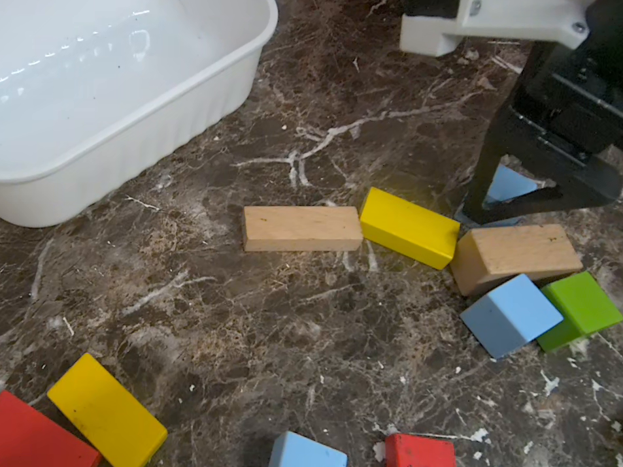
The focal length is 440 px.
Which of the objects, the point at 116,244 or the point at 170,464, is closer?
the point at 170,464

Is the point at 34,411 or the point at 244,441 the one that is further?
the point at 244,441

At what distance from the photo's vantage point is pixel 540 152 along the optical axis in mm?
262

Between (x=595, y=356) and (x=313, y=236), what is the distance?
7.08 inches

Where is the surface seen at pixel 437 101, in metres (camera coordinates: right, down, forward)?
(0.095, -0.100, 0.409)

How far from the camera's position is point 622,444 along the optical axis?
288 mm

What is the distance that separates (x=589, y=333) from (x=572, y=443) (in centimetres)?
5.7

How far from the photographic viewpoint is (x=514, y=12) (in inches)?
10.22

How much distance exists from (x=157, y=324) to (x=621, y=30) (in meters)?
0.258

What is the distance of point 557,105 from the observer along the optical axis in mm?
251

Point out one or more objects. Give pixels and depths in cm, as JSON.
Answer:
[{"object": "white tub", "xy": [114, 167], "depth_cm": 25.2}, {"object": "tan bars", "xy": [303, 226], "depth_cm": 29.0}]

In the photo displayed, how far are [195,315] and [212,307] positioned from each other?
0.038ft

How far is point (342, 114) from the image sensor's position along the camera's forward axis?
375 millimetres

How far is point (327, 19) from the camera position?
0.439m

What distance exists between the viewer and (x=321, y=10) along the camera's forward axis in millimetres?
444

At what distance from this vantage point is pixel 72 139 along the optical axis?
290 millimetres

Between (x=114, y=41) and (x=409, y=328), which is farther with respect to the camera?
(x=114, y=41)

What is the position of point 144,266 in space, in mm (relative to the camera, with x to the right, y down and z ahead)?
(-105, 19, 260)
